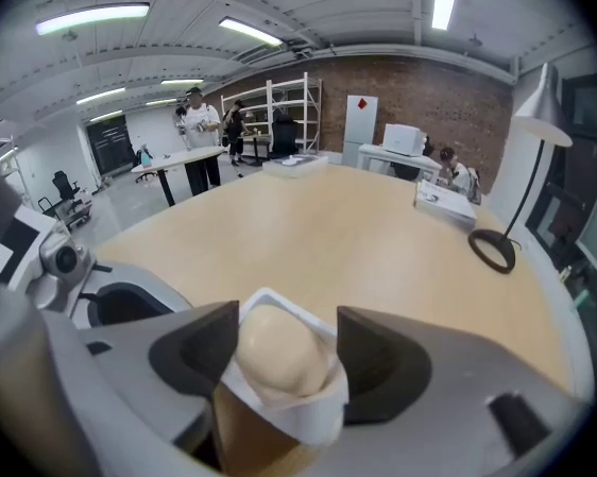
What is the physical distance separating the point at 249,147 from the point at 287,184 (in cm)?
457.2

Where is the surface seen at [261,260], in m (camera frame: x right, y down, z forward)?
(-0.059, 0.037, 0.253)

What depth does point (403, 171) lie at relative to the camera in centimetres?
225.4

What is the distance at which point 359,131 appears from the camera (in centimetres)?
240.2

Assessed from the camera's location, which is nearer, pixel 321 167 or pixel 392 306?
pixel 392 306

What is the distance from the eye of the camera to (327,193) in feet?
1.504

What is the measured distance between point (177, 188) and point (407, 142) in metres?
3.905

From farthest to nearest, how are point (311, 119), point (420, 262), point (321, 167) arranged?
point (311, 119) → point (321, 167) → point (420, 262)

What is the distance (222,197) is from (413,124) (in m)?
3.667

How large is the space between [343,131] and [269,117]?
176.9cm

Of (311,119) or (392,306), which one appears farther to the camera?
(311,119)

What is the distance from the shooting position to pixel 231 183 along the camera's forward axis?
52.0cm

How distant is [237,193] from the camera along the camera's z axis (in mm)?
445

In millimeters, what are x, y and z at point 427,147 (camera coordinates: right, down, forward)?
(1977, -1318, 1823)

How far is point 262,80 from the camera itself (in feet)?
10.246

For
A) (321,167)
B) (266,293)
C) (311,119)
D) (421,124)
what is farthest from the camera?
(311,119)

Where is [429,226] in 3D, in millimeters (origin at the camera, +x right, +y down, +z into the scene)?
(329, -23, 340)

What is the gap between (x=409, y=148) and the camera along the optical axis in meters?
1.156

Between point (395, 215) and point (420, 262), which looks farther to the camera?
point (395, 215)

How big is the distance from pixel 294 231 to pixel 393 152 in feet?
5.247

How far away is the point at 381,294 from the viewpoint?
21.0 centimetres

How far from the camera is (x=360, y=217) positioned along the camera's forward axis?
364 mm

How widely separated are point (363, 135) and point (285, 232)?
301.9 centimetres
